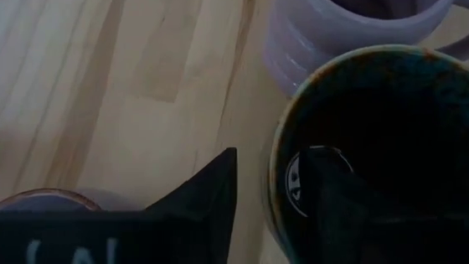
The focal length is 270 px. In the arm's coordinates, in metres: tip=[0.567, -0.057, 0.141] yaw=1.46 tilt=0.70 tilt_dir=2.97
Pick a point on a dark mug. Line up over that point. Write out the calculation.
Dark mug: pixel (405, 100)
Spot straight below the gripper: (273, 163)
Gap right in the picture ≈ 0.067 m
Gap up in the picture ≈ 0.033 m
Picture right, in the arm's axes = (cos(yaw), sin(yaw)) = (cos(1.46), sin(1.46)) = (0.111, 0.994)
Picture up, in the arm's axes = (-sin(yaw), cos(yaw)) = (-0.994, 0.111)
Move = gap right · picture right + gap up · picture up = 0.067 · (0.111, 0.994) + 0.033 · (-0.994, 0.111) = (-0.025, 0.070) m
New position = tip + move = (0.567, -0.057) + (-0.025, 0.070) = (0.542, 0.013) m
Length of the move = √((-0.025)² + 0.070²) = 0.074 m
Lined up to begin with (within 0.02 m)? 0.074 ≥ 0.02, so no
